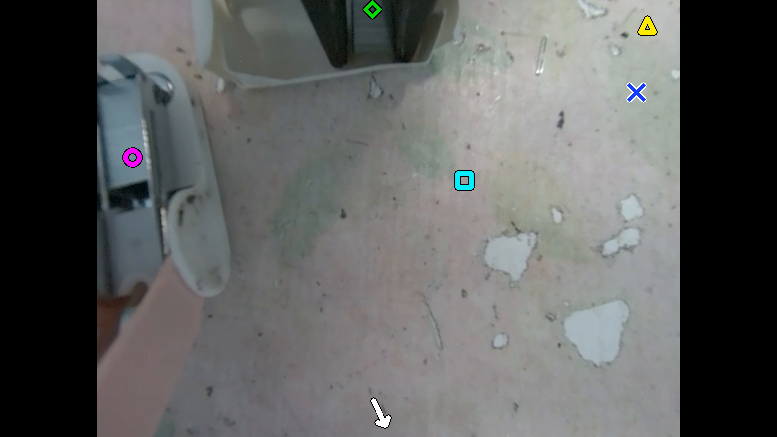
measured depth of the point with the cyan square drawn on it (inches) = 3.9
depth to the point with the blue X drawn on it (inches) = 4.1
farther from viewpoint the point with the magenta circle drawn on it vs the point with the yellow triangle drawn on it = point with the yellow triangle drawn on it
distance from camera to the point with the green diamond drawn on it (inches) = 3.4
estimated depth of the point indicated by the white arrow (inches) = 3.6
